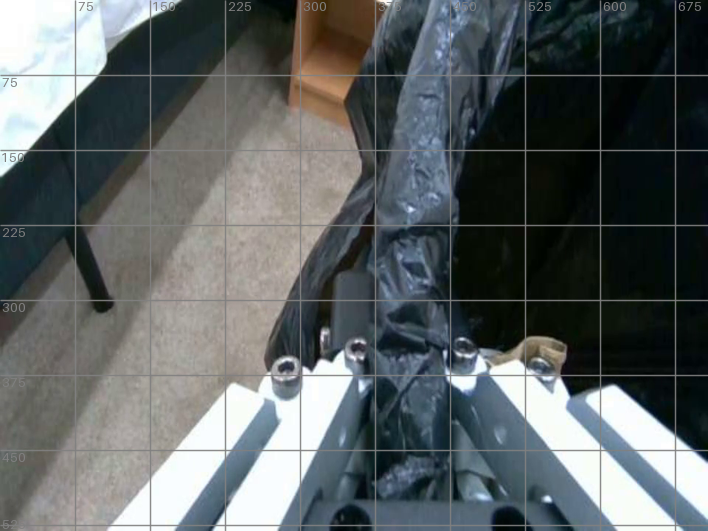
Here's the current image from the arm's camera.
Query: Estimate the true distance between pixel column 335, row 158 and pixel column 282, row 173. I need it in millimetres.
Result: 154 millimetres
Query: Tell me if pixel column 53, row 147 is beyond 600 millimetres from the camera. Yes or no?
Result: No
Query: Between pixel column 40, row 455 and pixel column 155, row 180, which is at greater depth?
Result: Pixel column 155, row 180
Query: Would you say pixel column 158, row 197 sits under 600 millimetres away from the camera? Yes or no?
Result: No
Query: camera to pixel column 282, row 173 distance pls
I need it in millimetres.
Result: 879 millimetres
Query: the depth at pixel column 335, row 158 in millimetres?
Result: 956 millimetres
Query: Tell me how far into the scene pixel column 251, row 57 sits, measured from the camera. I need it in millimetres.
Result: 1078 millimetres
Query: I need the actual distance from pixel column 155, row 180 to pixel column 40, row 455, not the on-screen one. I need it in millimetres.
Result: 433 millimetres
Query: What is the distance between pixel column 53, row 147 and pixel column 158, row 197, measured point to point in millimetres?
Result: 356 millimetres
